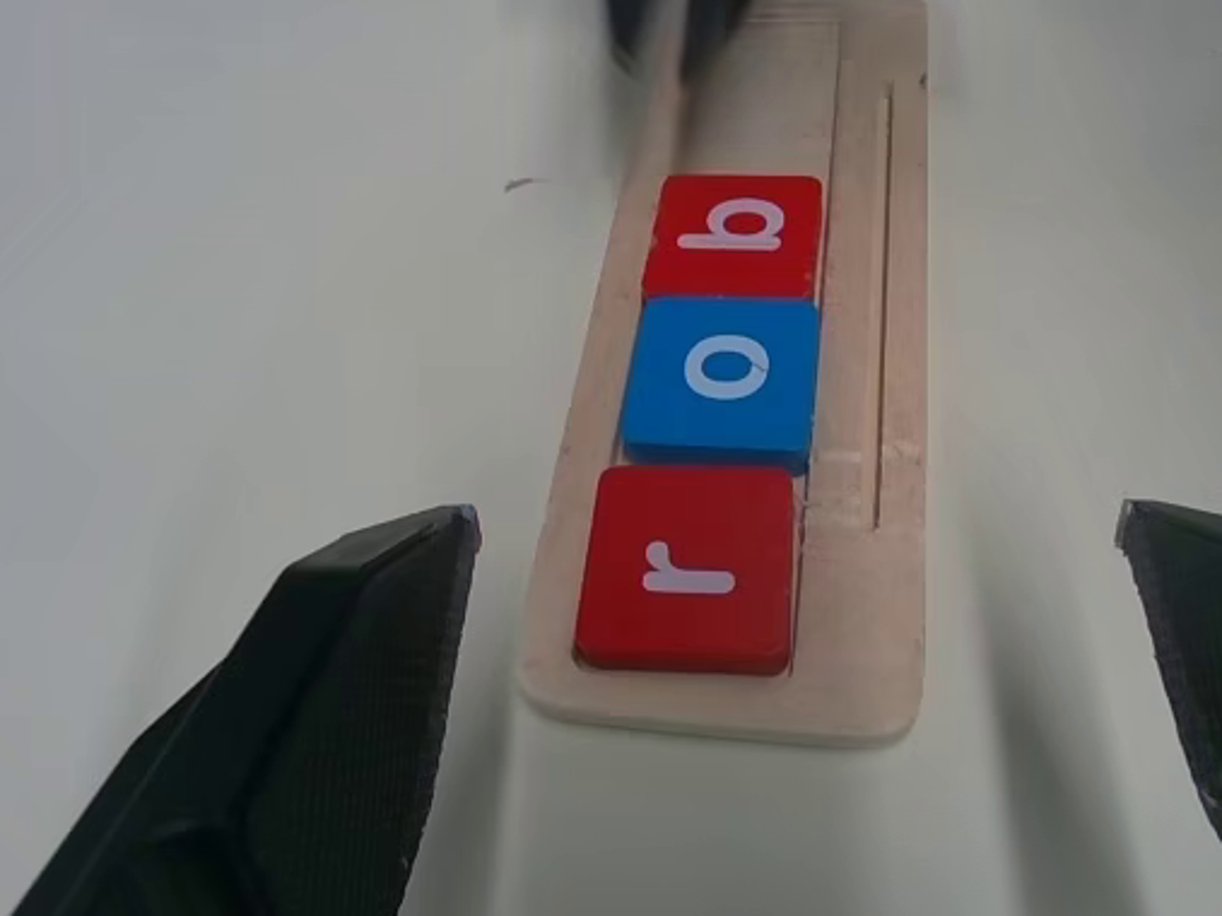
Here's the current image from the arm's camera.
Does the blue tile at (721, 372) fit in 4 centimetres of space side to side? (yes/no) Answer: yes
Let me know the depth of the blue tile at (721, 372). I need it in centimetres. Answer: about 14.4 centimetres
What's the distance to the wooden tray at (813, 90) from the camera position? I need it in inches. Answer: about 7.4 inches
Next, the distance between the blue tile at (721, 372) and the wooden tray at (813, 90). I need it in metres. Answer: about 0.075 metres
